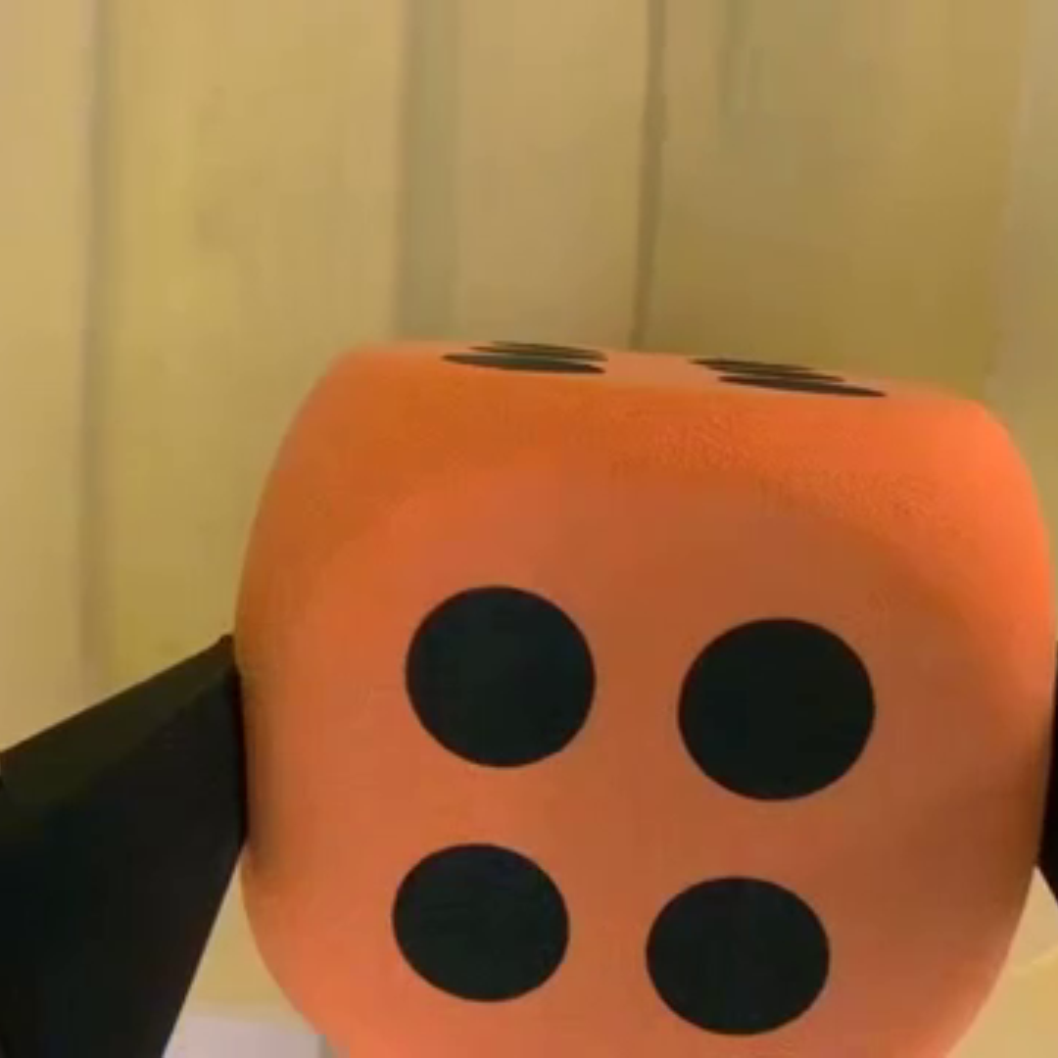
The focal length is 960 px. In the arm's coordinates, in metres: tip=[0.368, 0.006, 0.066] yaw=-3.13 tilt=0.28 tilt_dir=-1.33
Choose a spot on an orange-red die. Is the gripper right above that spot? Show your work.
Orange-red die: at (650, 636)
Where the gripper would land: (641, 692)
Offset right in the picture ≈ 0.000 m
Offset up in the picture ≈ 0.012 m
Picture right, in the arm's axes = (cos(yaw), sin(yaw)) = (cos(-3.13), sin(-3.13)) = (-1.000, -0.012)
Picture up, in the arm's axes = (-sin(yaw), cos(yaw)) = (0.012, -1.000)
Move = offset right × picture right + offset up × picture up = 0.000 × (-1.000, -0.012) + 0.012 × (0.012, -1.000) = (0.000, -0.012) m
New position = tip + move = (0.368, 0.006) + (0.000, -0.012) = (0.368, -0.006) m
Length of the move = √(0.000² + (-0.012)²) = 0.012 m
Lined up (within 0.02 m)? 0.012 < 0.02, so yes
